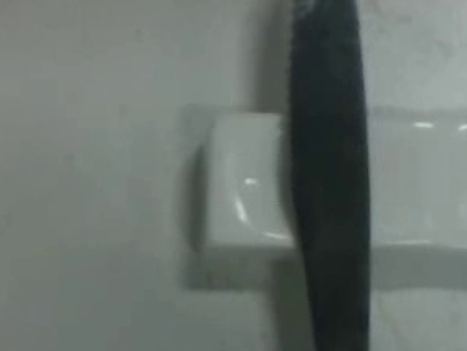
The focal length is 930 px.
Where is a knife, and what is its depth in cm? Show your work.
Position in the image: (330, 184)
Endpoints: (293, 220), (369, 217)
Apparent span = sqrt((369 - 293)^2 + (220 - 217)^2) = 76 px
Actual span ≈ 1.6 cm
Depth = focal length * actual span / apparent span = 930 * 1.6 / 76 = 19.6 cm
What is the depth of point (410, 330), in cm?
21.1
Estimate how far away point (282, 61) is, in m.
0.23
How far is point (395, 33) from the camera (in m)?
0.23
